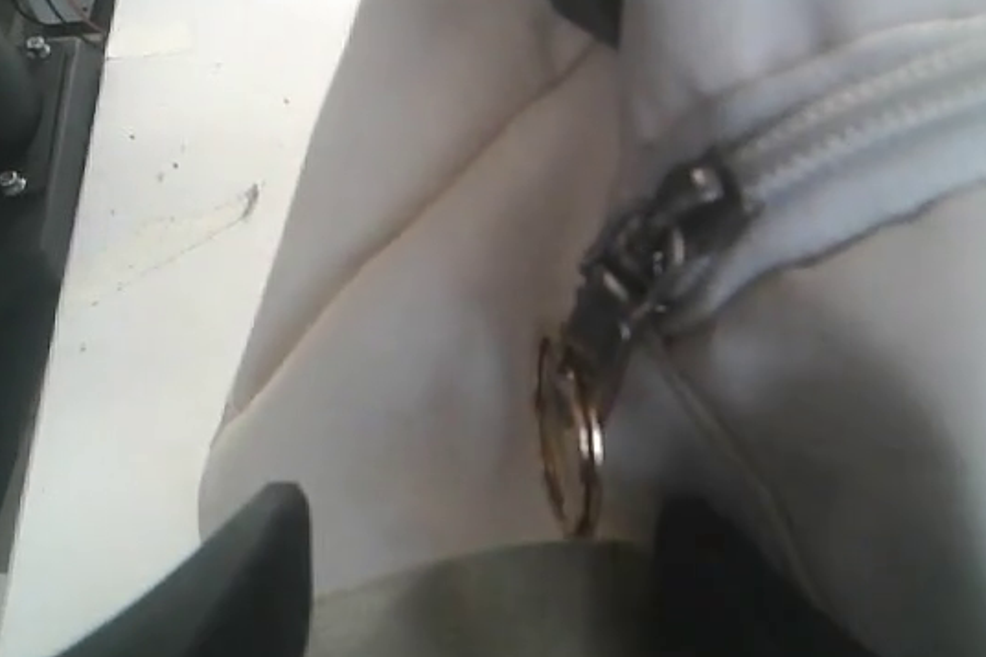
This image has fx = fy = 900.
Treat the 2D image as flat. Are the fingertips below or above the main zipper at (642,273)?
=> Below
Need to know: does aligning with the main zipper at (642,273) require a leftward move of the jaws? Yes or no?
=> No
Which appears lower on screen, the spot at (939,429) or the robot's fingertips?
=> The robot's fingertips
